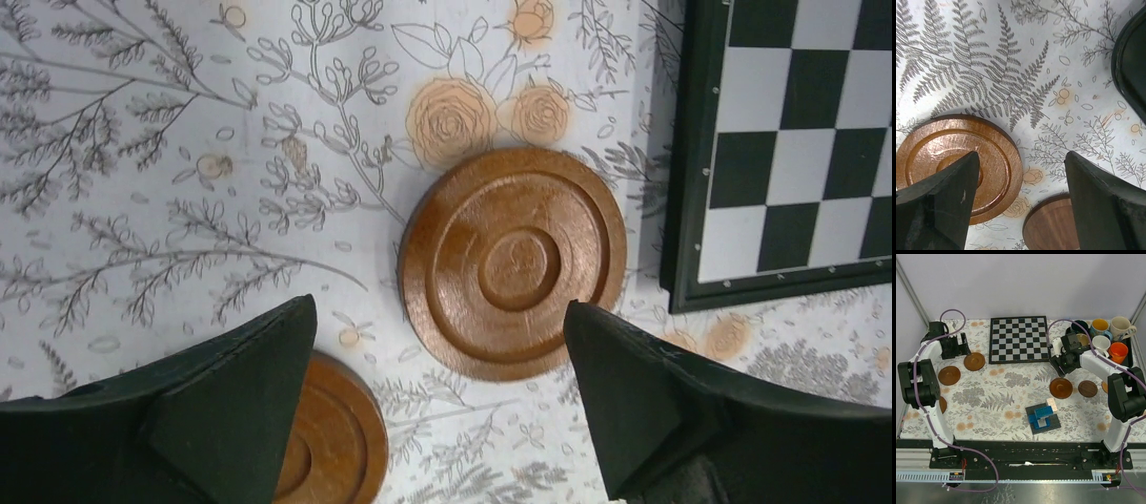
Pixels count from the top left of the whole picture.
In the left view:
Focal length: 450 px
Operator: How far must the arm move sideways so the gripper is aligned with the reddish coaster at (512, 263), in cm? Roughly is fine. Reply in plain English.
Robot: The left-right offset of the reddish coaster at (512, 263) with respect to the end effector is 3 centimeters right.
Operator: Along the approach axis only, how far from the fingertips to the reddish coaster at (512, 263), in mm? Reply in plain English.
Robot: The along-axis distance from the fingertips to the reddish coaster at (512, 263) works out to 49 millimeters.
